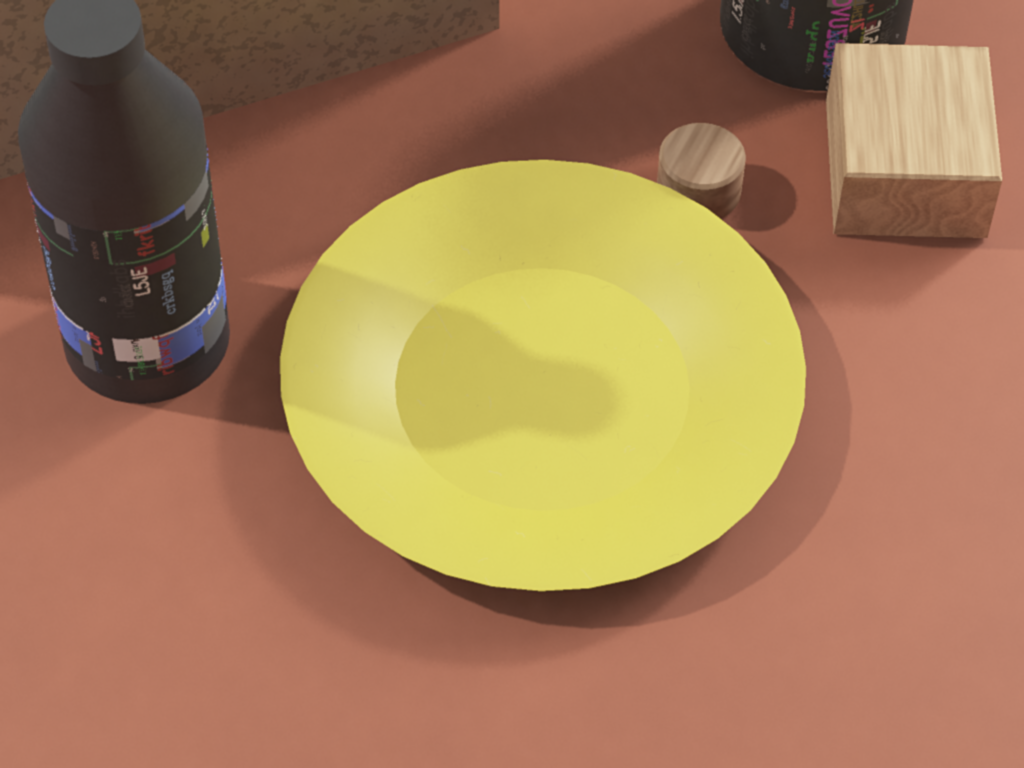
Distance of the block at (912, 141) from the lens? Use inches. 38.5 in
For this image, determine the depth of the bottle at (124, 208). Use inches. 33.9 in
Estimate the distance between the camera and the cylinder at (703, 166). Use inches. 38.8 in
